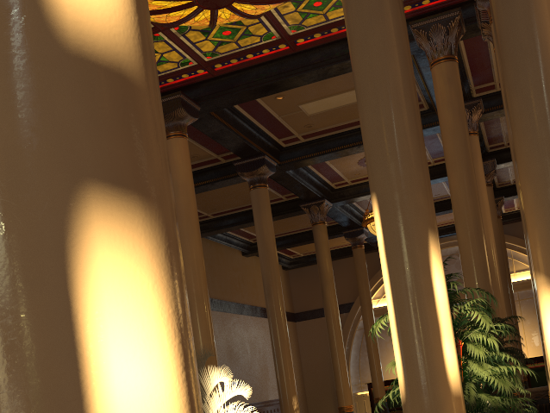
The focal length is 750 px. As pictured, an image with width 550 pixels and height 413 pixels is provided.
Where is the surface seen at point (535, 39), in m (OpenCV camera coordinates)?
(1.37, -0.87, 4.17)

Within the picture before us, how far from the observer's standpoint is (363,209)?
69.8 ft

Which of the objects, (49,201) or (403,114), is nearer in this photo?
(49,201)

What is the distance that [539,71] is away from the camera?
13.5ft

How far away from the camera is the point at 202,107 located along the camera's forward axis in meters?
11.9

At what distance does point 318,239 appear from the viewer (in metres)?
18.2

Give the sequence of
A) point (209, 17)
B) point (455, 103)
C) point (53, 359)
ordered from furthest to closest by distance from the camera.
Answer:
1. point (455, 103)
2. point (209, 17)
3. point (53, 359)

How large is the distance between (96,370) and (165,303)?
0.14m

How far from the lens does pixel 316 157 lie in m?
15.1

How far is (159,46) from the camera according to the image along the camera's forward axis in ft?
34.5

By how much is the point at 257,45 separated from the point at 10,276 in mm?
10263

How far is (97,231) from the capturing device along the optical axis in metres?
0.93

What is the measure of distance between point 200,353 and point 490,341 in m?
5.99

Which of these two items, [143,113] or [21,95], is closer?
[21,95]

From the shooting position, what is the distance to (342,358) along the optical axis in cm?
1746

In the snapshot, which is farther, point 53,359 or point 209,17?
point 209,17

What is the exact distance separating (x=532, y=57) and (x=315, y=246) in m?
14.2

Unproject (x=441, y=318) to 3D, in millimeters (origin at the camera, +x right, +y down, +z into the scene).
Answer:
(932, 613, 4097)

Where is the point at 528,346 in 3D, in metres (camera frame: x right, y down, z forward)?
(8.47, 4.55, 24.18)

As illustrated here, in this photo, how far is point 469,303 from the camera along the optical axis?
456 centimetres

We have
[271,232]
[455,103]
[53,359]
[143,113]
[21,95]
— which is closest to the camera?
[53,359]

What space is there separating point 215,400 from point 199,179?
6.66 metres

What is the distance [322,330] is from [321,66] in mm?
16844
